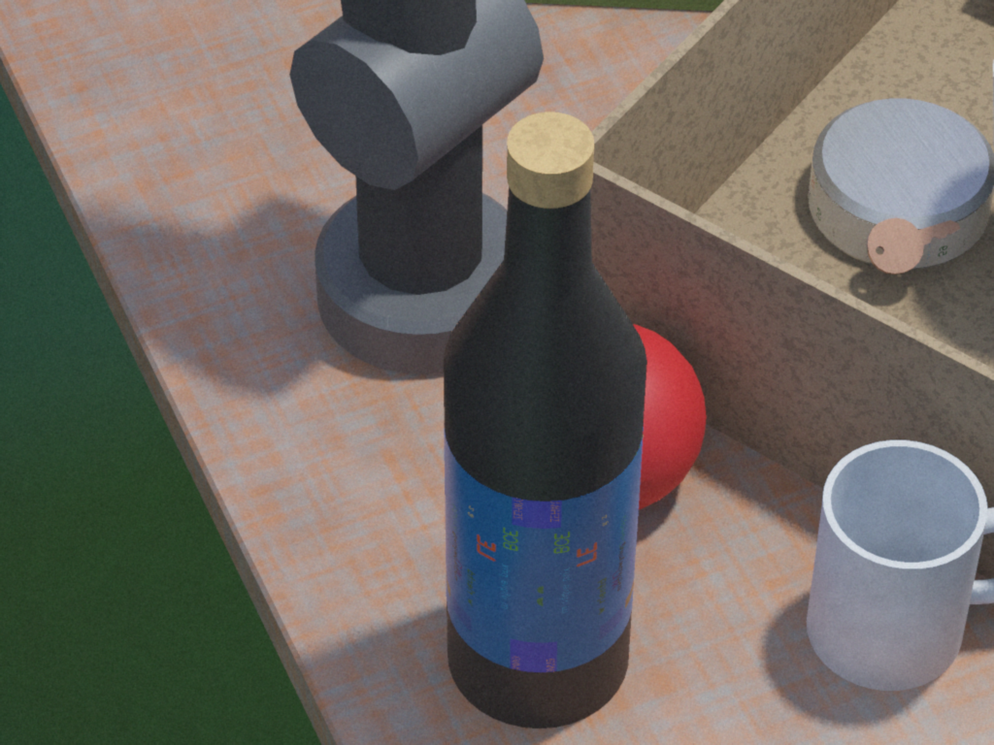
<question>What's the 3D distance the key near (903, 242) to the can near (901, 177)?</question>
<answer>approx. 0.04 m</answer>
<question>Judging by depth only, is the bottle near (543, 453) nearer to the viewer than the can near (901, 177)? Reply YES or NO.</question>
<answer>YES</answer>
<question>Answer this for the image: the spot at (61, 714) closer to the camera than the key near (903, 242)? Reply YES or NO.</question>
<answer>NO</answer>
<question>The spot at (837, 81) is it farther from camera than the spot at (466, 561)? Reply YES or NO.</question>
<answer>YES</answer>
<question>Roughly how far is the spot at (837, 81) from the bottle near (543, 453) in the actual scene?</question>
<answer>approx. 0.44 m</answer>
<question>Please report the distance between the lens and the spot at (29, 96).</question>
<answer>approx. 1.51 m</answer>
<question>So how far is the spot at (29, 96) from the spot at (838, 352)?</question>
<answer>approx. 0.45 m</answer>
